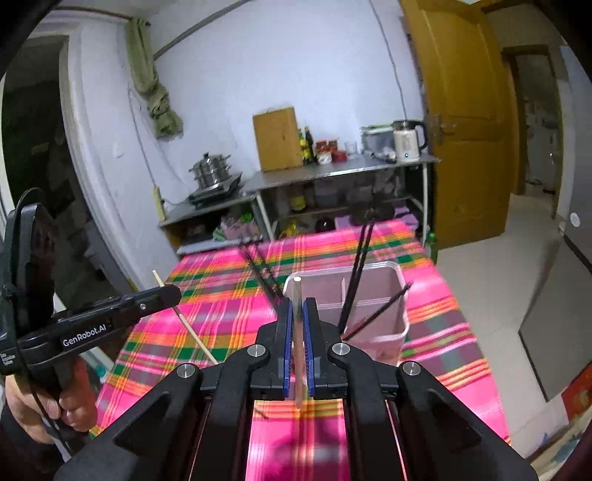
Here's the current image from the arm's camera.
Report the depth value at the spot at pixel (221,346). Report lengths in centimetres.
40 centimetres
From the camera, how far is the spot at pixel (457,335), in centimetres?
28 centimetres
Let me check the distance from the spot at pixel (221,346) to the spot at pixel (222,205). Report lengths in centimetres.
104 centimetres
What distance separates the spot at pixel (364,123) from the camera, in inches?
56 inches
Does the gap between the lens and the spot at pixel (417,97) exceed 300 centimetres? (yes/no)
no
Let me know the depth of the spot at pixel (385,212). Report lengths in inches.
54 inches
